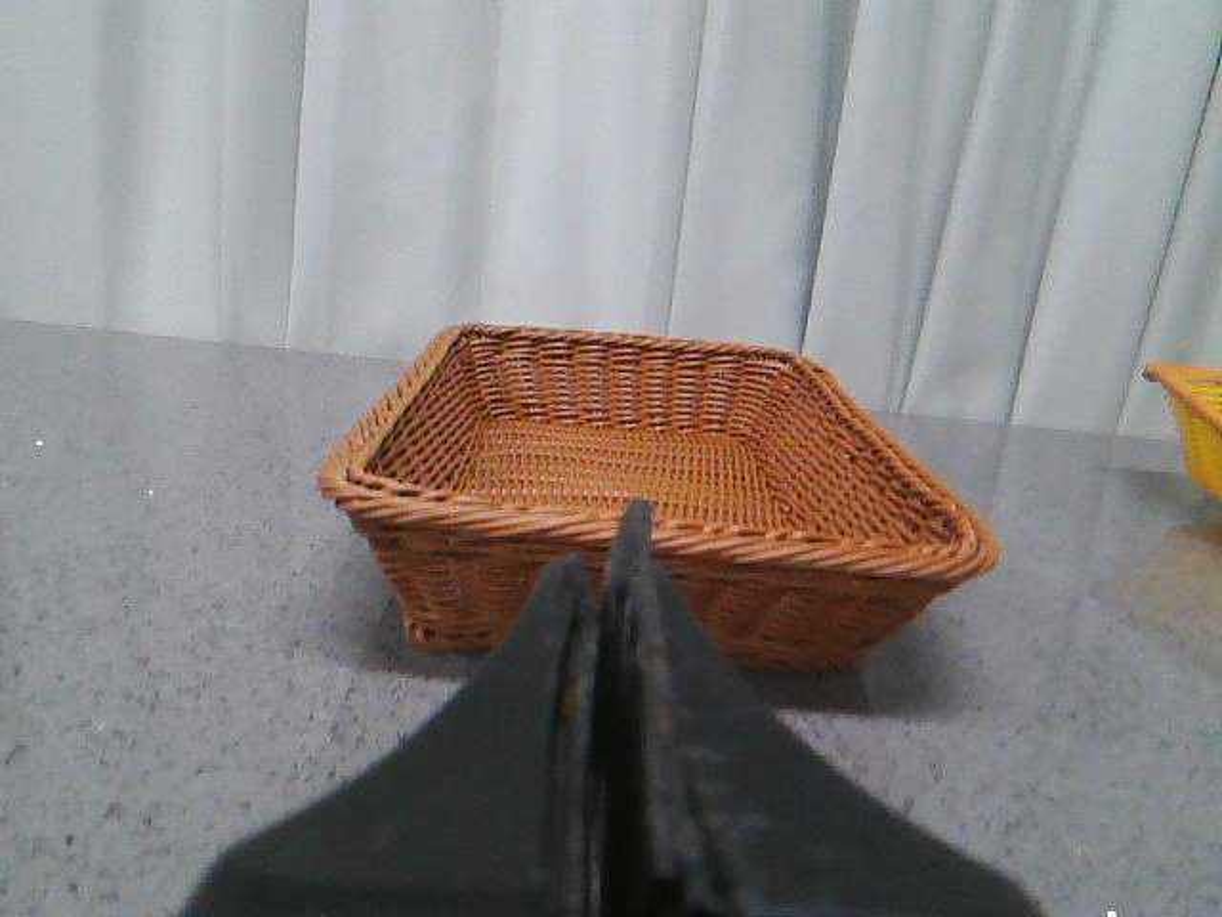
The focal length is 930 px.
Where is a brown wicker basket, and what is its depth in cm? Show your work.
Position in the image: (804, 533)
Edges: (319, 479), (975, 515)
Apparent size = √((975 - 319)² + (515 - 479)²) = 657 px
Real size ≈ 24.0 cm
Depth = focal length · real size / apparent size = 930 · 24.0 / 657 = 34.0 cm
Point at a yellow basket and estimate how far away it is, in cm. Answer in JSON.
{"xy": [1194, 386], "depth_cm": 62.2}
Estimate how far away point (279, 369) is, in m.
0.732
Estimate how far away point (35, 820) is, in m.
0.246
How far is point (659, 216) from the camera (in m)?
0.761
